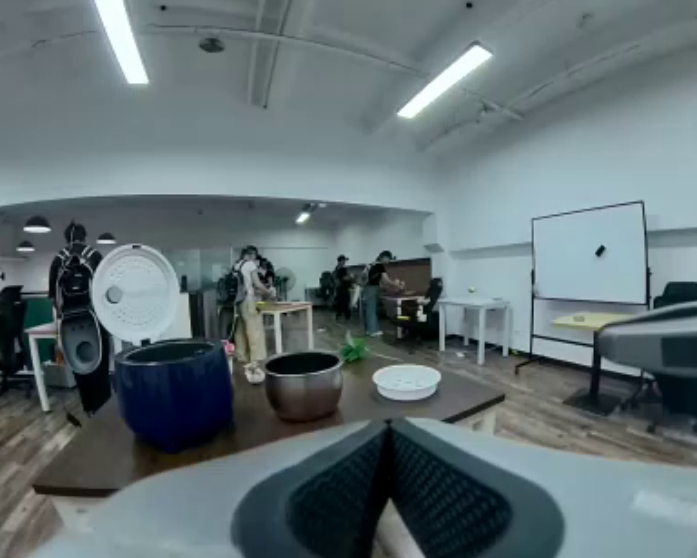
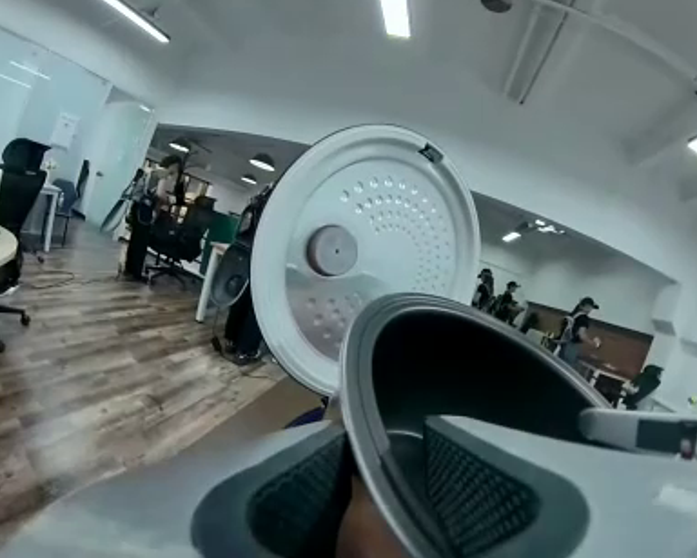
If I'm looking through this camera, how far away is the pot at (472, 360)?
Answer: I'd say 0.17 metres.
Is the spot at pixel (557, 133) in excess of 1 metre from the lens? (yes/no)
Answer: yes
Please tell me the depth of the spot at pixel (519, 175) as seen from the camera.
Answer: Its depth is about 2.48 metres.
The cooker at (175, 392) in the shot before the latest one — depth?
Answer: Depth: 0.52 metres.
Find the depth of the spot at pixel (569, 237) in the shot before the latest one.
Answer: Its depth is about 2.19 metres.
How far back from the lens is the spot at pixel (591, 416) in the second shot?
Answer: Estimated at 0.13 metres.
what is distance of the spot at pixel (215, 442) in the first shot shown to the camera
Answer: Roughly 0.56 metres from the viewpoint.
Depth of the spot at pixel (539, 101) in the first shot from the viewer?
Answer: The spot at pixel (539, 101) in the first shot sits about 2.35 metres away.
